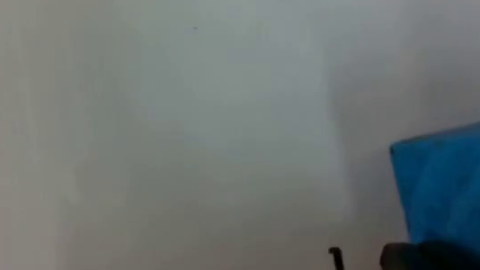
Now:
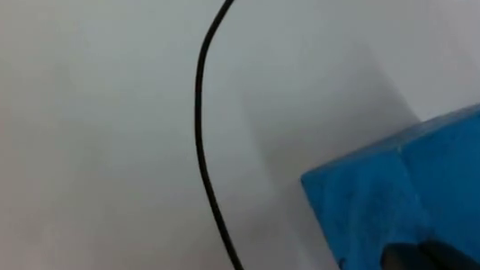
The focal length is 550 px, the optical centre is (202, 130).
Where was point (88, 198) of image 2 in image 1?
out of view
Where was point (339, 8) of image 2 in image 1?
out of view
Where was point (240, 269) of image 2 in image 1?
out of view
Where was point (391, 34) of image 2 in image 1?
out of view
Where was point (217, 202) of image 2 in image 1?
out of view
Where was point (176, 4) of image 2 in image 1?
out of view
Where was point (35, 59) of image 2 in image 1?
out of view
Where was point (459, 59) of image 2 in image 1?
out of view
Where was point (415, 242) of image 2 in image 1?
on the gripper
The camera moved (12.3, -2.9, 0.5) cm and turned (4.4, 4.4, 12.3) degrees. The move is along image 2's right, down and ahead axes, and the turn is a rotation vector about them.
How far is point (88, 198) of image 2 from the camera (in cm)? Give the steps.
Same point in image 1: out of view, so can't triangulate
Estimated depth ≈ 16.0 cm
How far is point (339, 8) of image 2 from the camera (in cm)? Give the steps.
Same point in image 1: out of view, so can't triangulate
Estimated depth ≈ 19.7 cm
